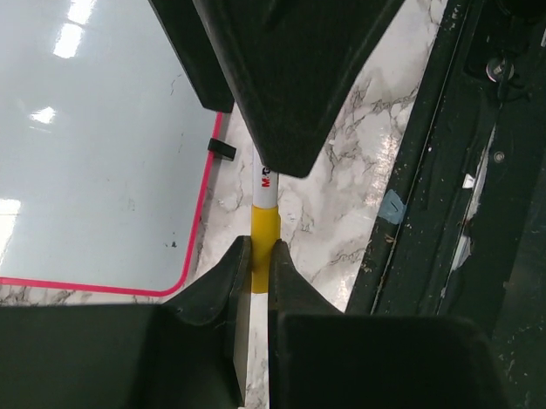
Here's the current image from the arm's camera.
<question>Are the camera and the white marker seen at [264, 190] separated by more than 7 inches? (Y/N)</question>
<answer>N</answer>
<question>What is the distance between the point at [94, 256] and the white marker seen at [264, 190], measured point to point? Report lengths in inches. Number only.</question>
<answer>9.6</answer>
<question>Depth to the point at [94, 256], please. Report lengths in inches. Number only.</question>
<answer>12.1</answer>
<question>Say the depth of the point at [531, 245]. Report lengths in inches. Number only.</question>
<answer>14.4</answer>
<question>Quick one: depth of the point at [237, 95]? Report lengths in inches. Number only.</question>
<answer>2.9</answer>
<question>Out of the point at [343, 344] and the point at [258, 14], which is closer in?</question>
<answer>point at [343, 344]</answer>
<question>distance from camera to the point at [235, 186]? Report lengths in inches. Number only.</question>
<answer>14.9</answer>
